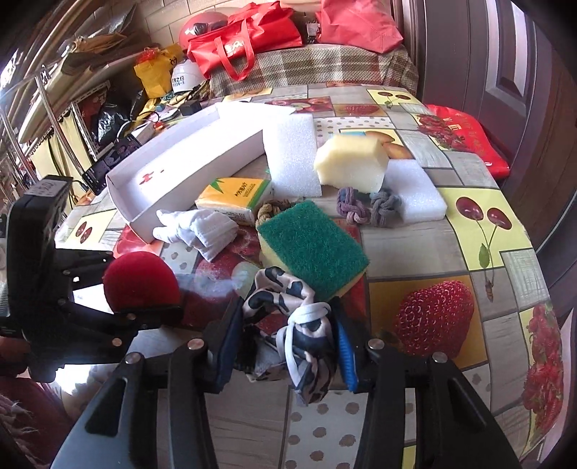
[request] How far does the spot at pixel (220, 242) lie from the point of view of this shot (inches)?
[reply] 8.0 inches.
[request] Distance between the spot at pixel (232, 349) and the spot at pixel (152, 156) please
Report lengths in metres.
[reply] I'd say 0.460 metres.
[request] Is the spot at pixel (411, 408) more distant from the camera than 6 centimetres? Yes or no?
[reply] yes
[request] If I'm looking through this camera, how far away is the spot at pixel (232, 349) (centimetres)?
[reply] I'd say 8.3 centimetres.
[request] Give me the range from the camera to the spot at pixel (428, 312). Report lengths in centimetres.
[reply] Close to 14.4 centimetres.
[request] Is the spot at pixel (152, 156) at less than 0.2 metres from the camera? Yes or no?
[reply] no
